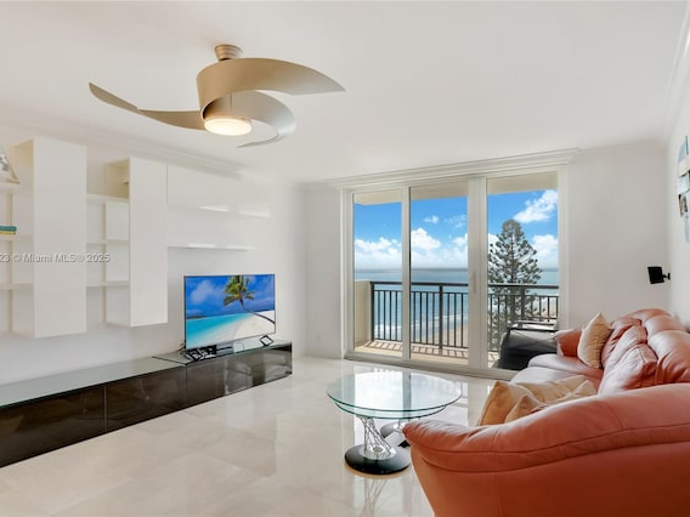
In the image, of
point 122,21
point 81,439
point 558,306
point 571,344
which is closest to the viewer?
point 122,21

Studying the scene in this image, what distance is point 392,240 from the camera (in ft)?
18.7

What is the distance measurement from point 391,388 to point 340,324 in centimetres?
282

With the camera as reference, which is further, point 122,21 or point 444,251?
point 444,251

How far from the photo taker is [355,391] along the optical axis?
307 centimetres

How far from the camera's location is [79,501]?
236cm

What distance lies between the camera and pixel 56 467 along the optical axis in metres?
2.76

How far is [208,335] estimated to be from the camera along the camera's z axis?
168 inches

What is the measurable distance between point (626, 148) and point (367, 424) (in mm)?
3600

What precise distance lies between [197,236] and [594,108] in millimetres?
3689

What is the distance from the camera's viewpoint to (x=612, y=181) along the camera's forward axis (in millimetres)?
4281

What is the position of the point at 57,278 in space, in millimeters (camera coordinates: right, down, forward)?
(-2127, 149, 3199)

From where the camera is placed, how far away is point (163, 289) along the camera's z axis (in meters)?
3.94

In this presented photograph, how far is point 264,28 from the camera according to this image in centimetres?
206

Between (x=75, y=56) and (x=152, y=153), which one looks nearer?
(x=75, y=56)

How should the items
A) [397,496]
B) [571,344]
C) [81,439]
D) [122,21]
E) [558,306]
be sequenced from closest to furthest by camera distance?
[122,21] → [397,496] → [81,439] → [571,344] → [558,306]

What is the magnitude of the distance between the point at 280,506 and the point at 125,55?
8.34 ft

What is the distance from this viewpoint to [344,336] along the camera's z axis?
6.00 m

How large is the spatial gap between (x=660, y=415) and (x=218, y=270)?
14.4 feet

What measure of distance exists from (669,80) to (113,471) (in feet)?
13.8

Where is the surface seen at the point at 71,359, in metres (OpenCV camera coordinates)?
(-2.27, 0.84, 3.58)

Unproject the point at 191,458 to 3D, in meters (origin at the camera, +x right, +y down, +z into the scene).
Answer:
(-1.02, 1.33, 2.87)
